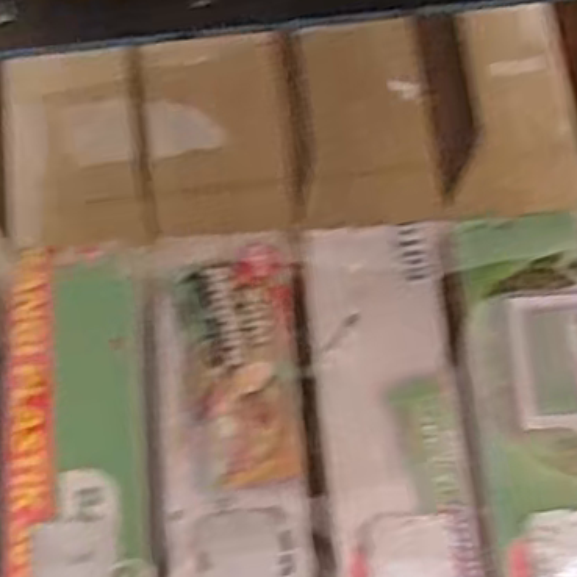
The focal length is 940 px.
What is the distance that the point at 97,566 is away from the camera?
0.923ft

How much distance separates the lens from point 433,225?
32.7cm

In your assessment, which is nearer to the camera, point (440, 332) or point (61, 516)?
point (61, 516)

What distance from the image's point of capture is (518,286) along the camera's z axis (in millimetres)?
320

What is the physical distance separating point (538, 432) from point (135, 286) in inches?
5.47

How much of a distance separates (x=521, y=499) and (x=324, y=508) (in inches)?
2.40

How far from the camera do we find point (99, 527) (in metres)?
0.286

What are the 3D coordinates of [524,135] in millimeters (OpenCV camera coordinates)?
(94, -61, 392)

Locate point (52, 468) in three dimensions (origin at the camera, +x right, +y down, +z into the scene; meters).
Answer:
(-0.075, 0.057, 0.291)

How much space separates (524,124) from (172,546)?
22.2 cm

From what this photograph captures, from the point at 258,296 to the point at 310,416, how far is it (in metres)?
0.044

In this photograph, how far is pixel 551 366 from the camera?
1.026 feet

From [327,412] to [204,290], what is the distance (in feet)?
0.190

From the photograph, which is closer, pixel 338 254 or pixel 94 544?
pixel 94 544

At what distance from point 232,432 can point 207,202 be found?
11.4 centimetres

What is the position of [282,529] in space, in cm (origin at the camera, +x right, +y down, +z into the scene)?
(-0.2, 7.5, 28.8)

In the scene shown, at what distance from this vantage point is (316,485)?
0.971 ft

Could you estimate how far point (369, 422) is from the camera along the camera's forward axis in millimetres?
301

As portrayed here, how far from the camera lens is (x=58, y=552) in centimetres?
28.2

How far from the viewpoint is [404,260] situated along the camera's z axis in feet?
1.057

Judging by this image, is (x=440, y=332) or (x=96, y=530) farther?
(x=440, y=332)
